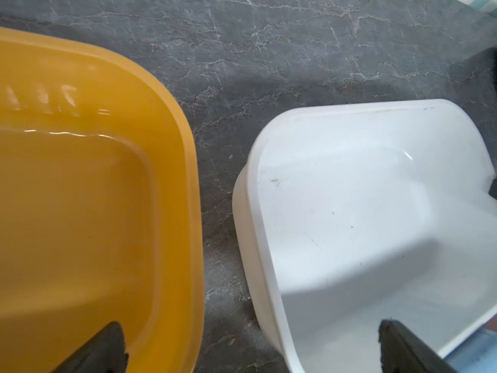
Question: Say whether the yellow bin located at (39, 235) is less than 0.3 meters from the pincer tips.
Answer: Yes

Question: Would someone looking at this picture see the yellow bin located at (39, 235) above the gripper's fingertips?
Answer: Yes

